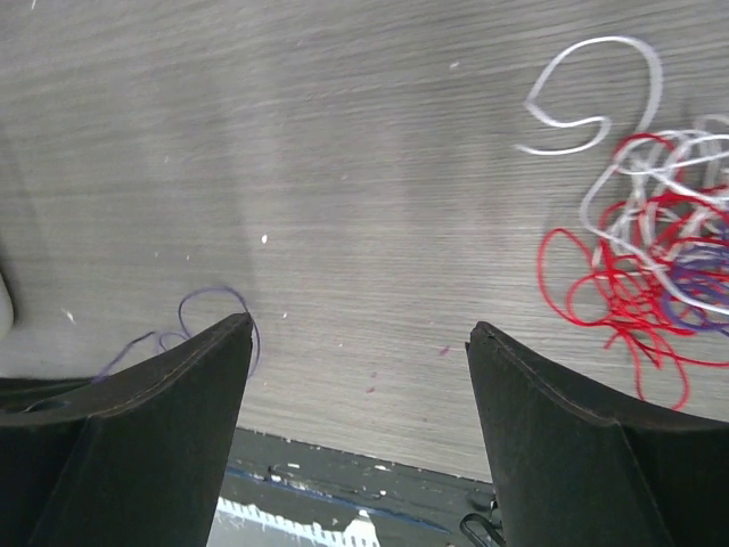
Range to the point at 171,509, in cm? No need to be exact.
9cm
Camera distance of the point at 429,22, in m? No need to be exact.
0.23m
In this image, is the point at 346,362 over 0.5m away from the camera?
no
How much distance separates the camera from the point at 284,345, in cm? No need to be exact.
36cm
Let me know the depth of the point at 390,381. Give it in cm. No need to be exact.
33cm
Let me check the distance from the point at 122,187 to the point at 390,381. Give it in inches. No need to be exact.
10in
